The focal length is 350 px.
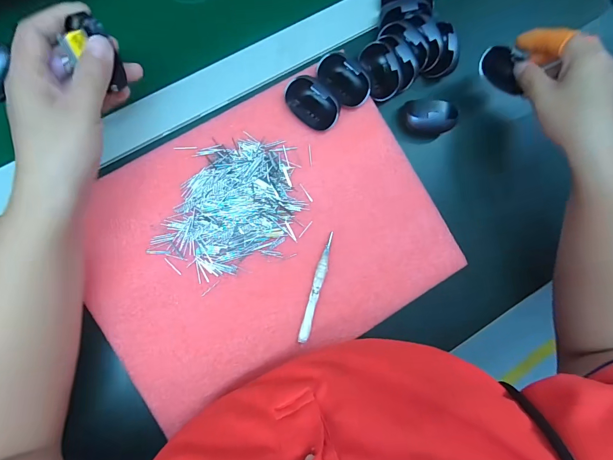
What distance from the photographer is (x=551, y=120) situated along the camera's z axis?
1.064 feet

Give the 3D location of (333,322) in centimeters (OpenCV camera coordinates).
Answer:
(2.7, 9.4, 35.3)

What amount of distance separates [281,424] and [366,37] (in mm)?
380

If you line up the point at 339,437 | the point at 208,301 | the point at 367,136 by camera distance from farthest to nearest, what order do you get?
the point at 367,136
the point at 208,301
the point at 339,437

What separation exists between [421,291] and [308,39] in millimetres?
295

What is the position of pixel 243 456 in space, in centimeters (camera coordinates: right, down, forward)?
(-3.9, 13.8, 20.8)

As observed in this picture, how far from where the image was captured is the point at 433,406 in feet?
0.65

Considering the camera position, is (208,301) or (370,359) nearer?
(370,359)

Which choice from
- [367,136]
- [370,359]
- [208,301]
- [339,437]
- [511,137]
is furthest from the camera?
[511,137]

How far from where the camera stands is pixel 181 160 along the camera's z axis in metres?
0.34

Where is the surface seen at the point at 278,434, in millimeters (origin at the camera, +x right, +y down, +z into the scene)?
(-18, 129, 216)

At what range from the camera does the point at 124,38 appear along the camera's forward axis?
341mm

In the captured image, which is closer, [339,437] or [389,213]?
[339,437]

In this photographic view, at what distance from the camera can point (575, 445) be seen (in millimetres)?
167

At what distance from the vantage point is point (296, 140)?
0.36 m

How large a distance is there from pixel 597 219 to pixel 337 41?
0.30 metres

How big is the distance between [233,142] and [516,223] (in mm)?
324

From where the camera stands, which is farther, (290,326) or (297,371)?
(290,326)

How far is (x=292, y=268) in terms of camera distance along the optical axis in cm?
34.9

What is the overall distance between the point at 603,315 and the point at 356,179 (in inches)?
10.28

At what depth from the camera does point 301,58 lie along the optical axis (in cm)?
37.9

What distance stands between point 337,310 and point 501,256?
0.20m

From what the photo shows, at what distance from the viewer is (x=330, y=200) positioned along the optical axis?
361mm
